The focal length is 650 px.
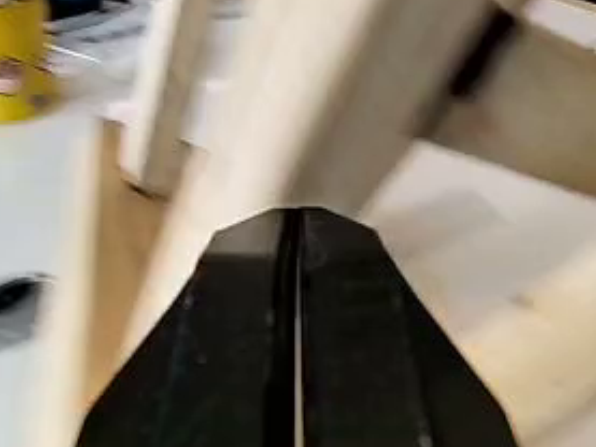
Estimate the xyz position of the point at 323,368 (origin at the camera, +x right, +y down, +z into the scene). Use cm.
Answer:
(0.2, 1.4, 6.4)

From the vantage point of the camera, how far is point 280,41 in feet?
0.331

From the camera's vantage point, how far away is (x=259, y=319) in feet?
0.224

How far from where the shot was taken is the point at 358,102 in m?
0.095

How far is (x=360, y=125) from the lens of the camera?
0.097 metres

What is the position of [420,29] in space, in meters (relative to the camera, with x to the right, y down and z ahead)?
(0.017, -0.027, 0.089)

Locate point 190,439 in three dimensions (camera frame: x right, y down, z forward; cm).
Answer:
(-1.0, 1.9, 5.9)

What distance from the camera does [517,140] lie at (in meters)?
0.105

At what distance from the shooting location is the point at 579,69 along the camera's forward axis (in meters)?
0.100

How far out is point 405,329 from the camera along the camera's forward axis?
68 millimetres

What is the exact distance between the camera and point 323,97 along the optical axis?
0.312 feet

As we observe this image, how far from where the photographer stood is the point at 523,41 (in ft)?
0.314
